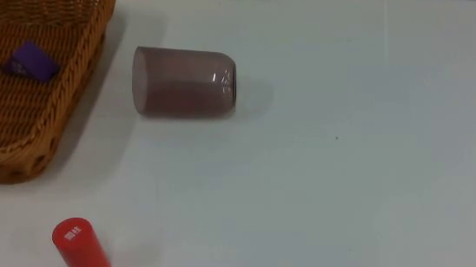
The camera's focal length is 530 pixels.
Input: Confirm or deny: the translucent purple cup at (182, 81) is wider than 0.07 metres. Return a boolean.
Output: True
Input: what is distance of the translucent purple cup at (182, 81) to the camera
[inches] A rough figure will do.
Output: 20
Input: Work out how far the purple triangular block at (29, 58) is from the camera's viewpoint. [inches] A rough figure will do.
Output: 22
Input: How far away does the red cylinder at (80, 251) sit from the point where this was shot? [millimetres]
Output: 386
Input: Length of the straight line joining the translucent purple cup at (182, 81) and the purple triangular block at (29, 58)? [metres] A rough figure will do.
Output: 0.18
